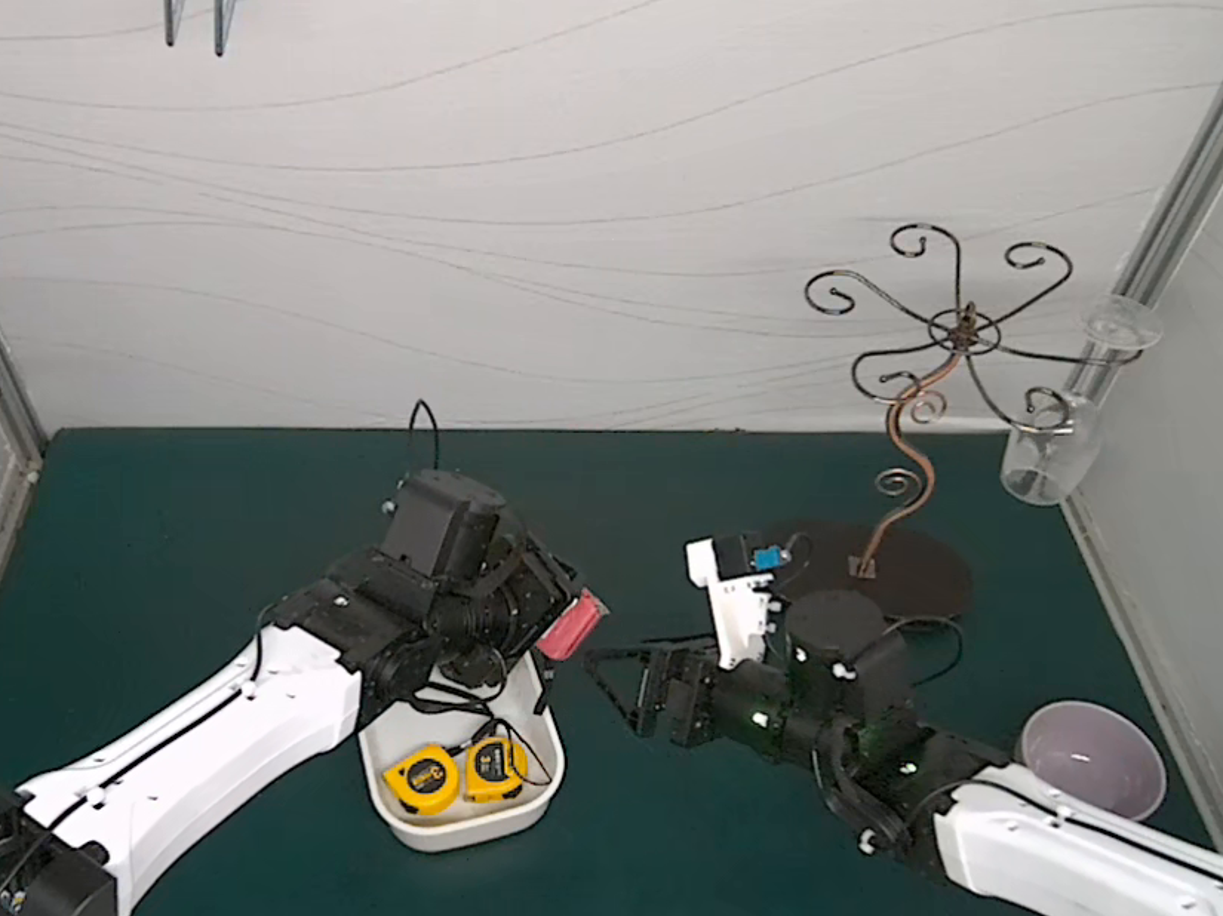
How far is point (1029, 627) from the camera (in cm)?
108.9
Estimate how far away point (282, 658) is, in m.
0.58
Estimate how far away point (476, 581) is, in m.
0.67
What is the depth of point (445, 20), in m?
0.91
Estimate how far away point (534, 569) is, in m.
0.76
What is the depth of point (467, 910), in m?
0.89
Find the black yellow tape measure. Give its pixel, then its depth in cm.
(495, 767), 94.3 cm
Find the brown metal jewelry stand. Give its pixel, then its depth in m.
(909, 369), 0.827 m
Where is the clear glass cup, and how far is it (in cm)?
(1056, 437), 92.2 cm
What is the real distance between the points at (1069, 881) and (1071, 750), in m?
0.46
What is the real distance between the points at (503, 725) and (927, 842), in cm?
42.5
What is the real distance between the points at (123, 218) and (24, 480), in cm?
36.3
